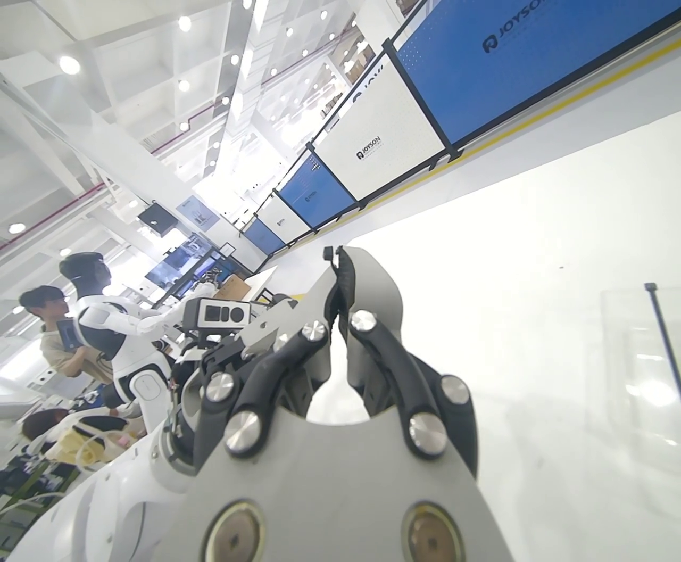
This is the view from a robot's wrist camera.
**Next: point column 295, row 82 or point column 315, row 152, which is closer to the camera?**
point column 315, row 152

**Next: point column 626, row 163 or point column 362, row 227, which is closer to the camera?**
point column 626, row 163

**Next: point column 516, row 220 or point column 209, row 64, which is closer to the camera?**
point column 516, row 220

